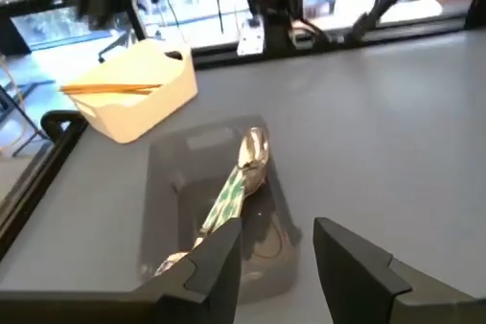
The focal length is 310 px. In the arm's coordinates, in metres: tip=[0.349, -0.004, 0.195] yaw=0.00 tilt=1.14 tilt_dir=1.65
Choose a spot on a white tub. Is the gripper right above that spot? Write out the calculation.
White tub: at (154, 104)
Where the gripper would land: below the image
Offset right in the image ≈ -0.193 m
Offset up in the image ≈ 0.375 m
Image right, in the arm's axes = (cos(yaw), sin(yaw)) = (cos(0.00), sin(0.00)) = (1.000, 0.000)
Image up, in the arm's axes = (-sin(yaw), cos(yaw)) = (0.000, 1.000)
Move = offset right · image right + offset up · image up = -0.193 · (1.000, 0.000) + 0.375 · (0.000, 1.000) = (-0.193, 0.375) m
Goal = tip + move = (0.349, -0.004) + (-0.193, 0.375) = (0.156, 0.371) m
Length of the move = √((-0.193)² + 0.375²) = 0.422 m
Lined up (within 0.02 m)? 0.422 ≥ 0.02, so no
